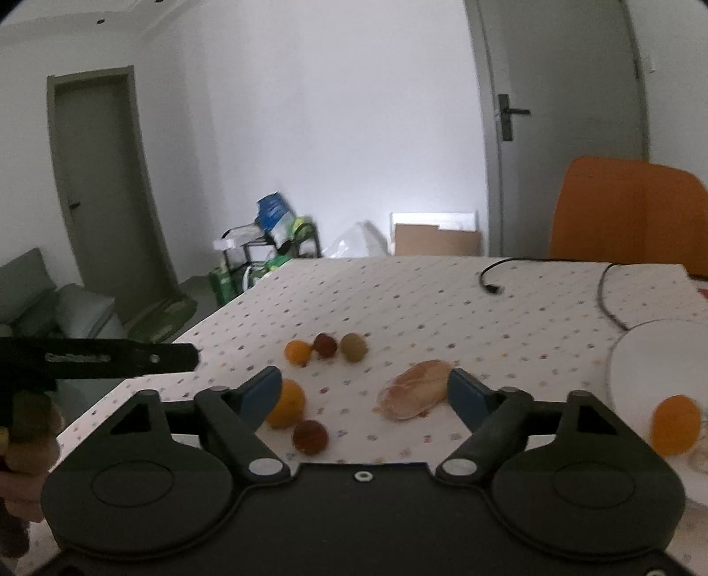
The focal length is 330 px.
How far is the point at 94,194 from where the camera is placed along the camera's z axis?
1.802m

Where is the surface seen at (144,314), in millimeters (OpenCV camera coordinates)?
(-1819, 172, 2298)

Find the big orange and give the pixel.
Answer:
[287,403]

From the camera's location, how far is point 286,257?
183.9cm

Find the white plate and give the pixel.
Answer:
(655, 368)

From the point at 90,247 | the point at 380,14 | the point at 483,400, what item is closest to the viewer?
the point at 483,400

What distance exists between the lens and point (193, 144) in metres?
2.070

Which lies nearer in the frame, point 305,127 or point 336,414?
point 336,414

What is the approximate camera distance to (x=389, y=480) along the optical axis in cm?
5.4

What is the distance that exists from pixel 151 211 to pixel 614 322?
2906 millimetres

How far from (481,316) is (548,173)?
141.9 cm

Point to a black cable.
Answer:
(601, 291)

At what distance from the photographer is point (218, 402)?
83mm

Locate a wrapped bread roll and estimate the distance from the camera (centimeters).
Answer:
(418,389), 24.8 centimeters

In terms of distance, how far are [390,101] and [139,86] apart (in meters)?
2.208

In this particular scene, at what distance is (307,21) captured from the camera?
1.428 metres

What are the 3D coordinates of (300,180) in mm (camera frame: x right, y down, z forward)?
(-389, -687, 1914)

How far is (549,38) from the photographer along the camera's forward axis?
104.6cm

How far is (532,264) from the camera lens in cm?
45.2

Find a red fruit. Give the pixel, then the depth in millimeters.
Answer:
[311, 437], 215 millimeters

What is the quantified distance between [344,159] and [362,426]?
1.747 meters

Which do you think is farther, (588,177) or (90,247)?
(90,247)
